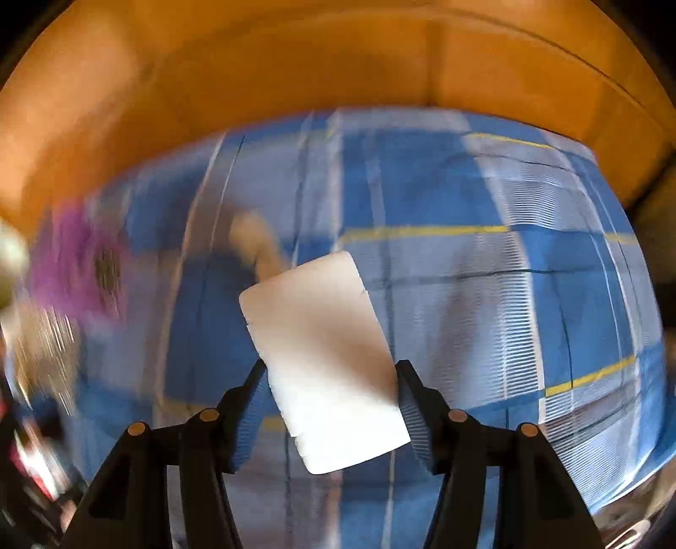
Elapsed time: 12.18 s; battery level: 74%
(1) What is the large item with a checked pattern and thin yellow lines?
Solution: A plaid cloth
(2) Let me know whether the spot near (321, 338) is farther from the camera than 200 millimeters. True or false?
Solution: False.
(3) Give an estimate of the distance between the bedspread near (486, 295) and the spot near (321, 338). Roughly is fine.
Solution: 169 millimeters.
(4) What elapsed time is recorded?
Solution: 12.18 s
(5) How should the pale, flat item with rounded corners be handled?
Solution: It should be held gently by its opposite sides, without squeezing it hard enough to bend it.
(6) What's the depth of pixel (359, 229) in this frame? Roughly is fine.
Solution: 246 millimeters.
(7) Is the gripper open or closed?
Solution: The gripper is open, with its two fingers apart.
